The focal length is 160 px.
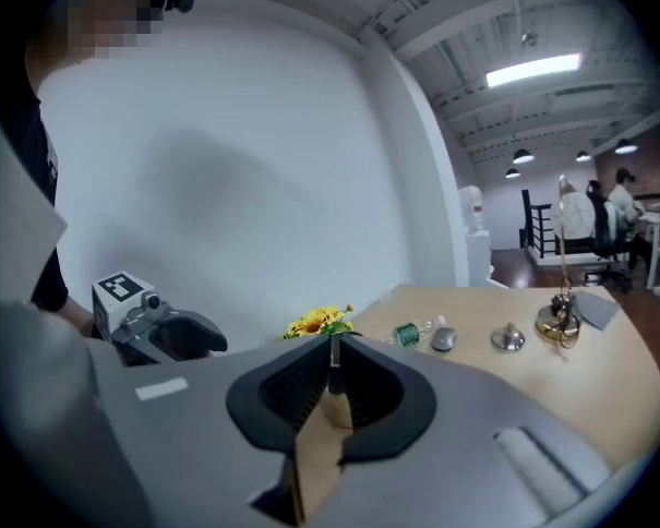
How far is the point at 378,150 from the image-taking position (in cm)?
84.7

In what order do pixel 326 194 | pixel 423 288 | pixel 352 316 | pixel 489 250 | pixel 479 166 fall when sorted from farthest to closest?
pixel 479 166 → pixel 489 250 → pixel 423 288 → pixel 352 316 → pixel 326 194

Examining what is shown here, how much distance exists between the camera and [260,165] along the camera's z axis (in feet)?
1.559

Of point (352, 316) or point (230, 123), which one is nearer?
point (230, 123)

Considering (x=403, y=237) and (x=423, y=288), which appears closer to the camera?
(x=423, y=288)

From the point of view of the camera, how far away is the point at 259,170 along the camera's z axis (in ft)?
1.556

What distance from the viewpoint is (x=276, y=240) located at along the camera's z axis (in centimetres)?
51.7

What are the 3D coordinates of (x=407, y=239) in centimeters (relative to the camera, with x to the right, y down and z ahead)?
(50.5, -15.9, 100.3)

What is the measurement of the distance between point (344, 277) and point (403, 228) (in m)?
0.570

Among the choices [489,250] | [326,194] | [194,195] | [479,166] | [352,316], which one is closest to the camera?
[194,195]

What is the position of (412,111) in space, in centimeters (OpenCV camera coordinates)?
(53.7, -99.9, 76.1)

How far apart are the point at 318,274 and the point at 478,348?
55.4cm

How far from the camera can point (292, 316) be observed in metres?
0.545

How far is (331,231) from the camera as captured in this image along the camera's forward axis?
64.4 centimetres

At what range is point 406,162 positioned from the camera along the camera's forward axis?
3.025 ft

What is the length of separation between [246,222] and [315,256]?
26.6cm

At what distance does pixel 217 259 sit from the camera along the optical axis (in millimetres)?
415

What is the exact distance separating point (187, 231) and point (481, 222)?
6.897ft

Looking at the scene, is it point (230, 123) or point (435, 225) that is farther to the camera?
point (435, 225)

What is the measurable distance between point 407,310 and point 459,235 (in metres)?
0.878

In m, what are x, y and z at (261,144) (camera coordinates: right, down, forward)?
(-0.242, -0.410, 0.470)

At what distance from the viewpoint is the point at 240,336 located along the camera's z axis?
0.443 m

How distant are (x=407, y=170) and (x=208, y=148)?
3.567 ft
